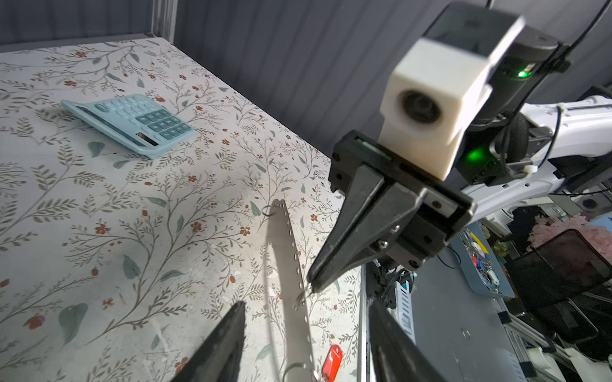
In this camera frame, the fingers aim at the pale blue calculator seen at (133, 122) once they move up.
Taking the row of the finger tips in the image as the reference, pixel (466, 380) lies below it.
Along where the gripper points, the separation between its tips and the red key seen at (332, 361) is 12 centimeters.
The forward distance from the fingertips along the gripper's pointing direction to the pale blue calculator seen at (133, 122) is 30 centimeters.
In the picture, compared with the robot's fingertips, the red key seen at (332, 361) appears lower.
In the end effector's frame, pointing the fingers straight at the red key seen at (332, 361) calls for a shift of 4 centimeters right and 26 centimeters down.
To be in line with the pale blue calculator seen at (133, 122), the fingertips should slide 28 centimeters left.
